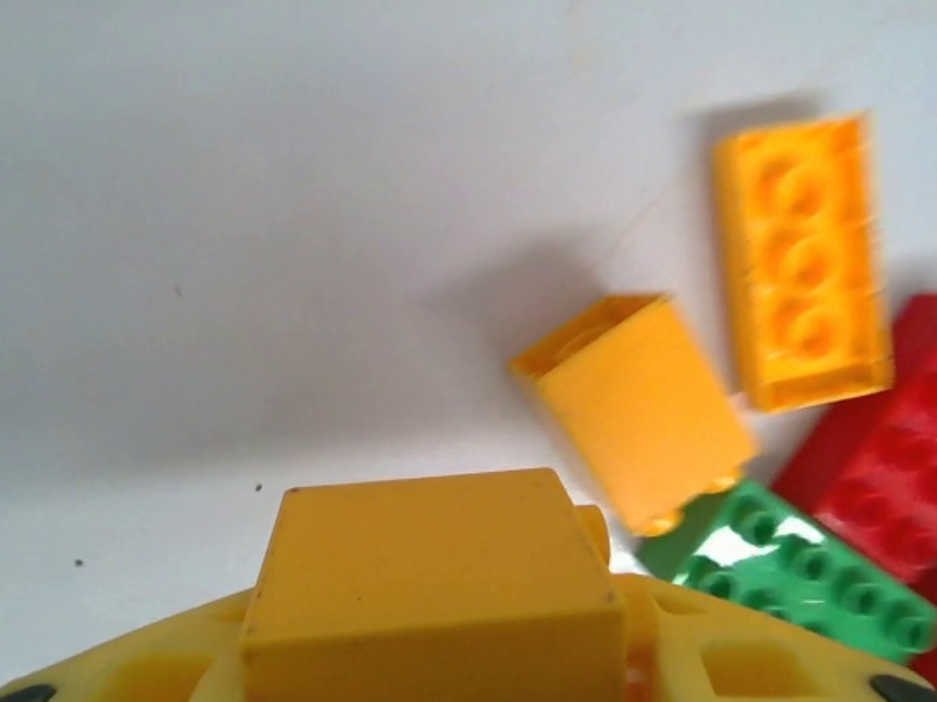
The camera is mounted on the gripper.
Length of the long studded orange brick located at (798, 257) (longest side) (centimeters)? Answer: Around 6.4cm long.
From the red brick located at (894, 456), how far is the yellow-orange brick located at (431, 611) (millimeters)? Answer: approx 135mm
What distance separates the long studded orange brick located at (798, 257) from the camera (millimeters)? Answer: It's about 147mm away.
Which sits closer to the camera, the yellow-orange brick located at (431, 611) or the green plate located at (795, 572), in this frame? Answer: the yellow-orange brick
